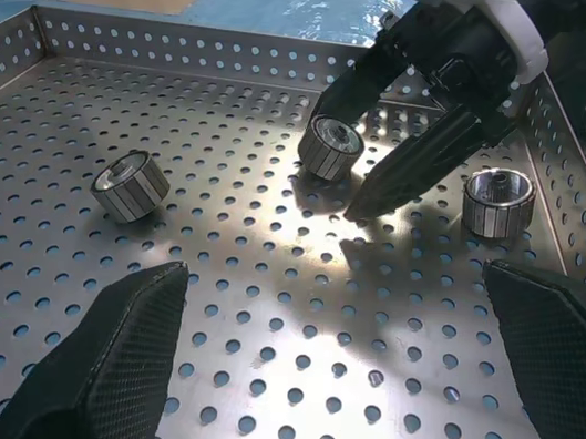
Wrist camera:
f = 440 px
(1) What distance separates the spot at pixel (9, 100) from the camera?
Solution: Around 331 mm
(2) what is distance of the spot at pixel (552, 129) to the camera
Solution: Around 264 mm
(3) Range to the spot at pixel (22, 99)?
Solution: Around 332 mm
(4) Which is nearest the camera out of the spot at pixel (183, 53) and the spot at pixel (363, 191)?
Solution: The spot at pixel (363, 191)
(5) Tell me which of the spot at pixel (268, 42) and the spot at pixel (13, 282) sits nearer to the lens.
Solution: The spot at pixel (13, 282)
